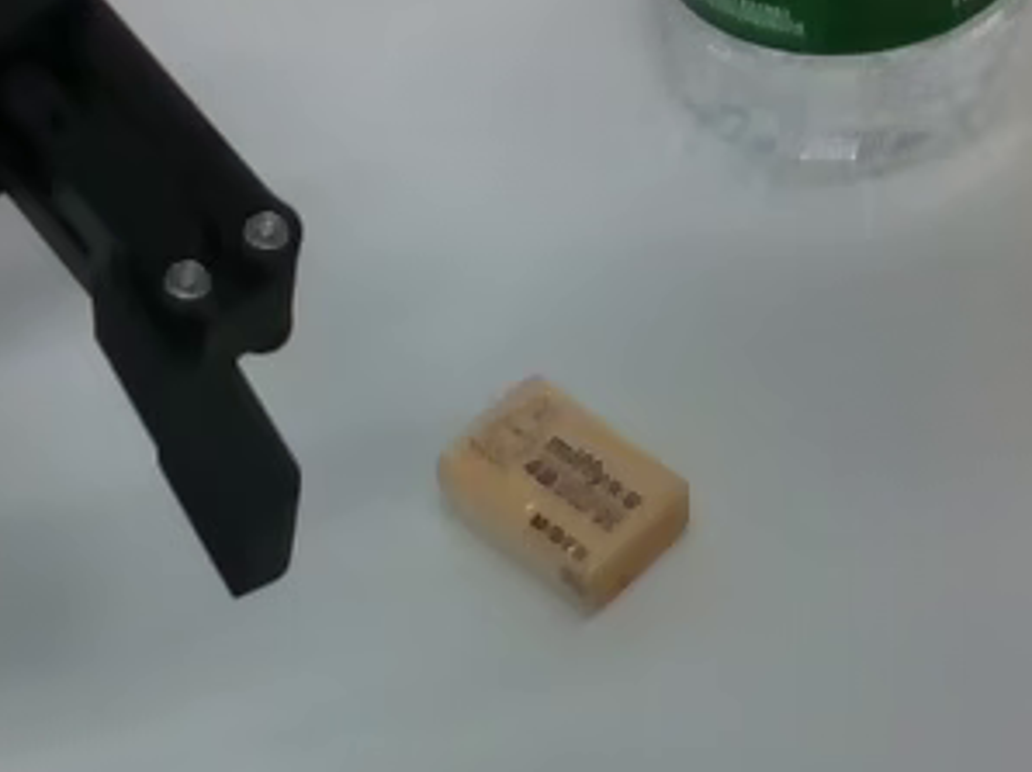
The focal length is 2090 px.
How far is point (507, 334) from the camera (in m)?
0.335
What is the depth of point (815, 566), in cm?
30.7
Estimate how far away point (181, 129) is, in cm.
20.3
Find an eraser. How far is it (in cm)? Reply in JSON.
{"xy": [541, 476], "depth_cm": 30.6}
